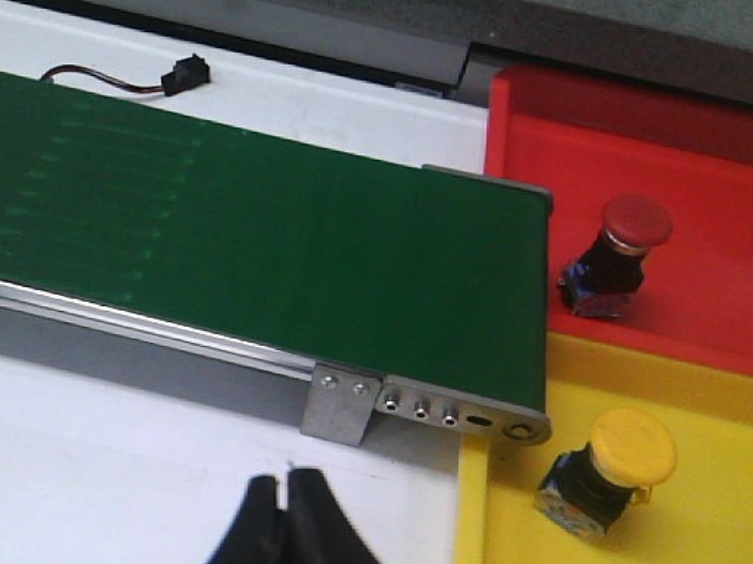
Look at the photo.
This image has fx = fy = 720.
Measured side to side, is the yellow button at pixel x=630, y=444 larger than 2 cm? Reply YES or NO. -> YES
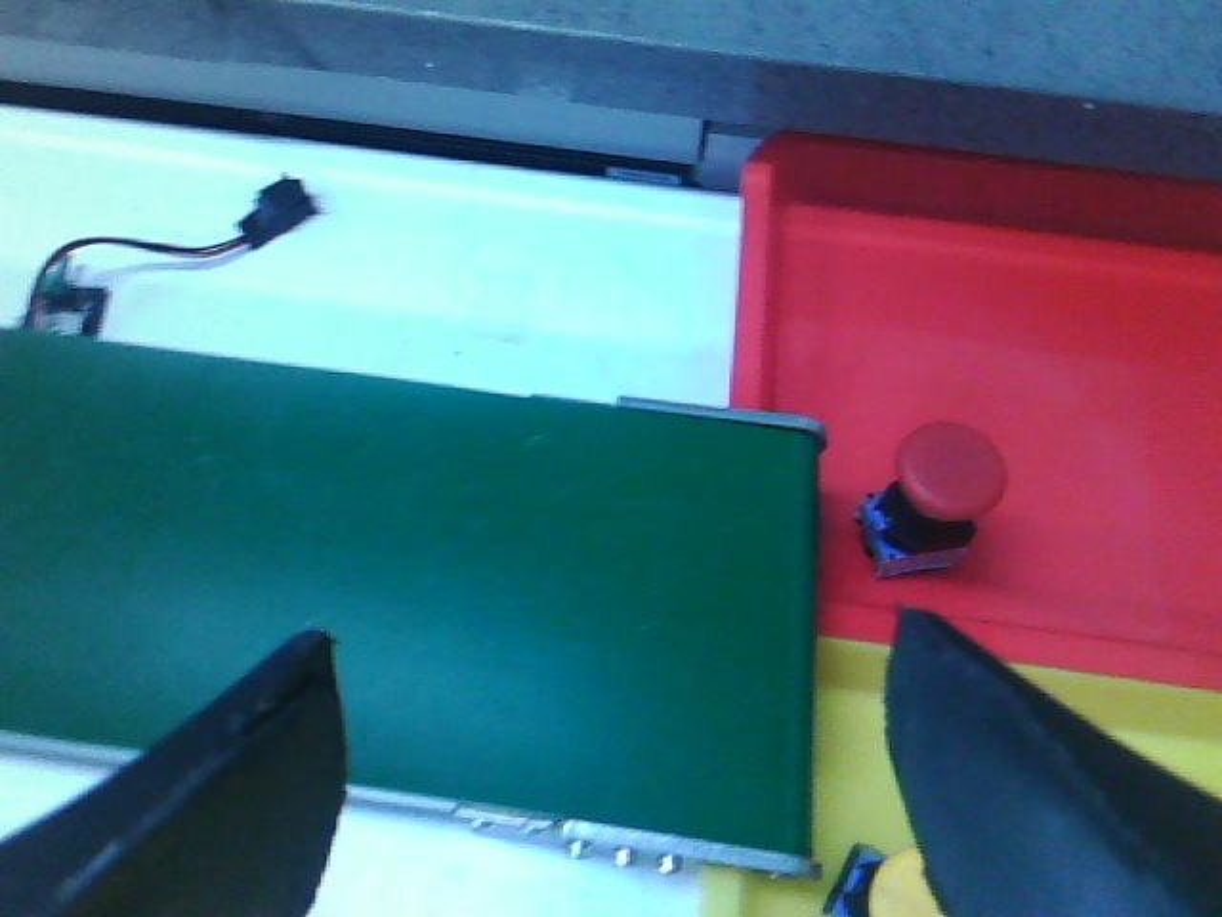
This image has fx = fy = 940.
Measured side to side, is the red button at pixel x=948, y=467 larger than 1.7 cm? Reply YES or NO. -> YES
